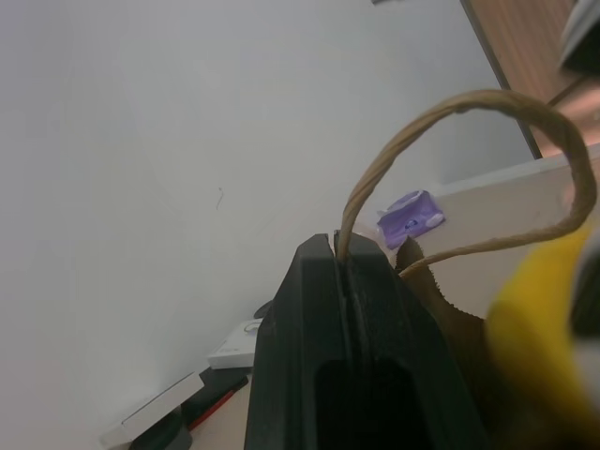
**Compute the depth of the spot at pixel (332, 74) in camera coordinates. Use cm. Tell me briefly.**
Its depth is about 85.1 centimetres.

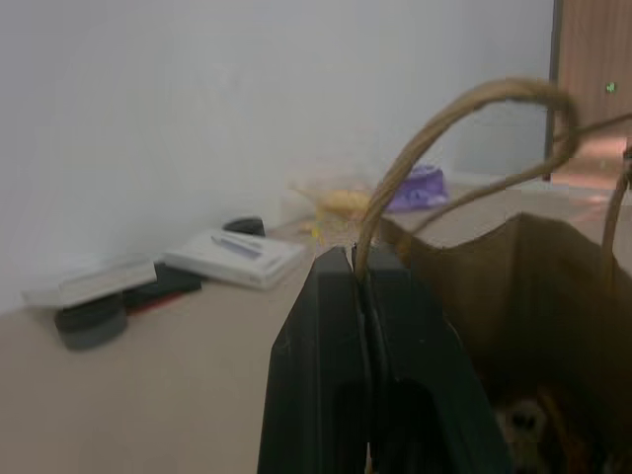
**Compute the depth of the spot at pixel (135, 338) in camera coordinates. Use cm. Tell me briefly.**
Its depth is about 43.6 centimetres.

